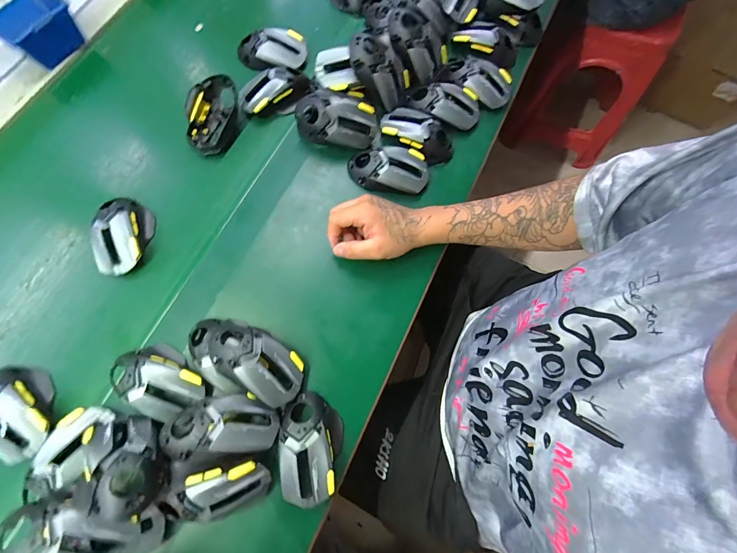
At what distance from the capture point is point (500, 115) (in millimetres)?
562

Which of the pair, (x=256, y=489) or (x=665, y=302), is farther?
(x=256, y=489)

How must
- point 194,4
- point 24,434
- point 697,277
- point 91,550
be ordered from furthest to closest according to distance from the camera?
point 194,4 > point 24,434 > point 91,550 > point 697,277

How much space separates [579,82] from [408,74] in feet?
3.415

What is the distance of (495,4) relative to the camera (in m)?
0.582

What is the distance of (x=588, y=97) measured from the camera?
130.6cm

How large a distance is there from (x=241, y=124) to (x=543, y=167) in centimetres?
113.8

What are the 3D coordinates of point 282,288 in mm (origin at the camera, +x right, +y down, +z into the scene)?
(-120, 16, 483)

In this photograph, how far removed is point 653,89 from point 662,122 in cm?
19.8

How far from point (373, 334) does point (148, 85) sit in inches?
41.54

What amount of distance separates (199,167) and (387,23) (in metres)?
0.357

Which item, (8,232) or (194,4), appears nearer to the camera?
(8,232)

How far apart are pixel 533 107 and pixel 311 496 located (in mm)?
1410

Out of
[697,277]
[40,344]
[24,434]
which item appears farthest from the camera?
[40,344]

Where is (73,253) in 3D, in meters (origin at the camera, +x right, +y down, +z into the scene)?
(-0.410, -0.032, 0.483)

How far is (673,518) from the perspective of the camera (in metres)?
0.180

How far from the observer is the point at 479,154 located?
0.557 m

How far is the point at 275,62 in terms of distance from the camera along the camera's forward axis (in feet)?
1.887

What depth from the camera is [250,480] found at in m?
0.379

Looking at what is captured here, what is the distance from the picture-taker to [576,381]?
0.927ft

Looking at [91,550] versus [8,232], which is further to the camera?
[8,232]

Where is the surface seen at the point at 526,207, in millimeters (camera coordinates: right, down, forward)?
(196, -86, 433)

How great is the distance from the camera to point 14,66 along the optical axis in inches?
21.06
